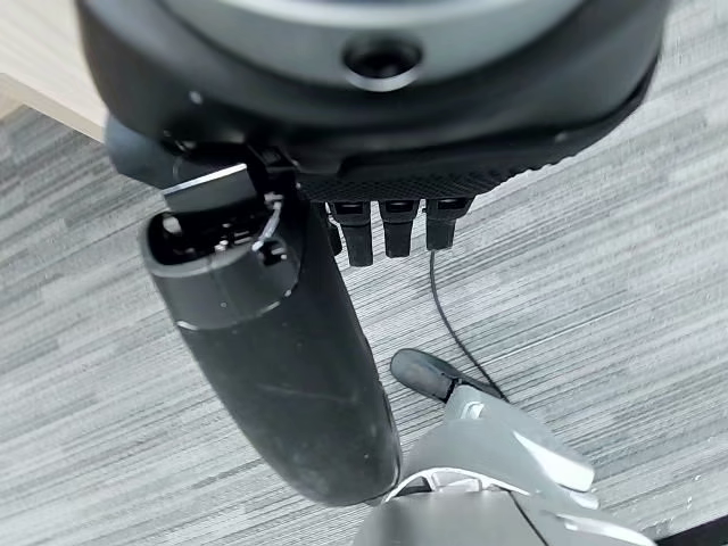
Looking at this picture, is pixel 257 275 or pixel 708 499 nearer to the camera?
pixel 257 275

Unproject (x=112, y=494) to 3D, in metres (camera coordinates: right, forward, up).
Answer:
(-0.473, 0.643, -0.395)

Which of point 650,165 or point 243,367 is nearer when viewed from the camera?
point 243,367

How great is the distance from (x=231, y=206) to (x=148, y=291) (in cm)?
66.0

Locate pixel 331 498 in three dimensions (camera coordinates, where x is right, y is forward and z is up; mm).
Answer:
(-10, 102, -63)

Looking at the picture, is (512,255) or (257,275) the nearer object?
(257,275)

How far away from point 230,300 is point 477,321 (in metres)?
0.552

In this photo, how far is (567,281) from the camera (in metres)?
0.557

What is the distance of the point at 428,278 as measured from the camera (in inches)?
22.77

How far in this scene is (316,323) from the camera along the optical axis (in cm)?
7.5

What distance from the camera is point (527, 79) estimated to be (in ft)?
0.152

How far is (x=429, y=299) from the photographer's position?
0.578 meters

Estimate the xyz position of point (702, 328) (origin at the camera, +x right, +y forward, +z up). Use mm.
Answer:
(534, 539, -69)

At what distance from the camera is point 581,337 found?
557 mm

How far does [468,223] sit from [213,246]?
55.3 centimetres

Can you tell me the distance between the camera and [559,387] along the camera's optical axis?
0.560 metres

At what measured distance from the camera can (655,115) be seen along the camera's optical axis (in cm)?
53.4

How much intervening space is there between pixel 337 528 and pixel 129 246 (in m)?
0.620

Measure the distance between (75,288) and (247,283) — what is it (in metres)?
0.760

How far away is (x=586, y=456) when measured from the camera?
0.557 metres

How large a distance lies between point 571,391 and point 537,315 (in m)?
0.134
